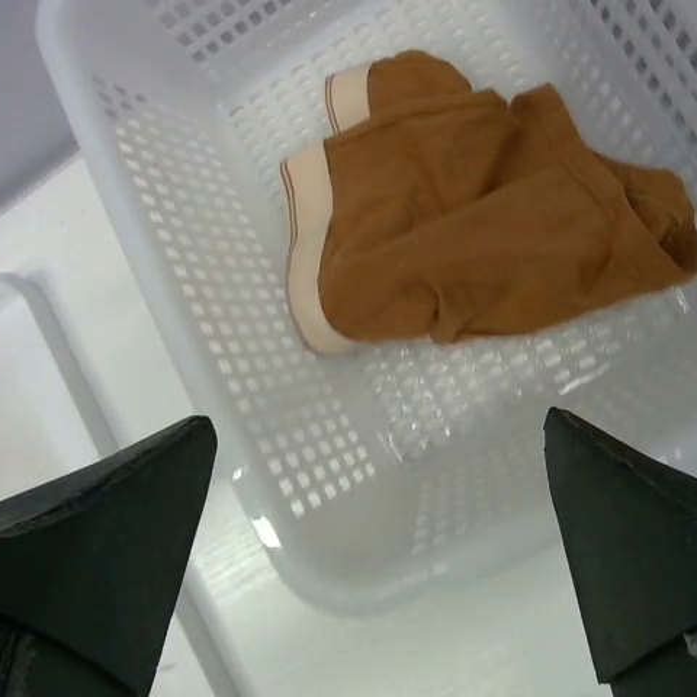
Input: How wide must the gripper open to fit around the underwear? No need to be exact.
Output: 0.13 m
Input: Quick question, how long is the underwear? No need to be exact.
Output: 0.20 m
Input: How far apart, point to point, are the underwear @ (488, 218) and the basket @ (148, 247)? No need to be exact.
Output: 0.16 m
